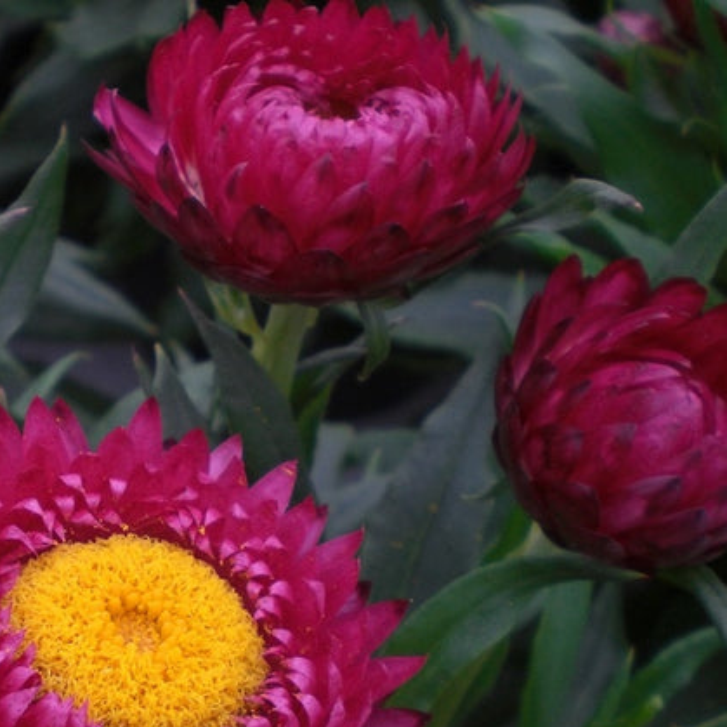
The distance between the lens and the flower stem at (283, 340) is 23.9 centimetres.
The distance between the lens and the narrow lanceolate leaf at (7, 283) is 24.9 centimetres.
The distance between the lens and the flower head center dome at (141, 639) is 19.2 centimetres.
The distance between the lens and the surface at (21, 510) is 19.4 centimetres.
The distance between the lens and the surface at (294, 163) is 20.7 centimetres.
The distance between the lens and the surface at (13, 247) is 25.0 centimetres.
